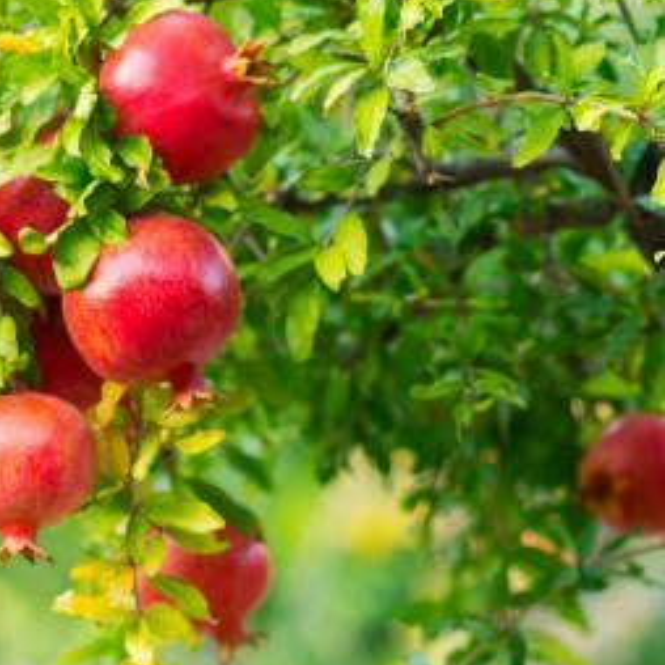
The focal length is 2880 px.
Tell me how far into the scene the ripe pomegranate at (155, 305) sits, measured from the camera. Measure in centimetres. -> 132.1 cm
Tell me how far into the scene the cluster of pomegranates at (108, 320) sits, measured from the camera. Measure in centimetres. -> 133.3 cm
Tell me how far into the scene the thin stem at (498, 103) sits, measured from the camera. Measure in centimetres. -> 135.4 cm
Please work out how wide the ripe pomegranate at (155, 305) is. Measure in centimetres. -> 8.2 cm
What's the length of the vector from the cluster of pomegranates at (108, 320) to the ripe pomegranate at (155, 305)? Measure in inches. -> 1.0 in
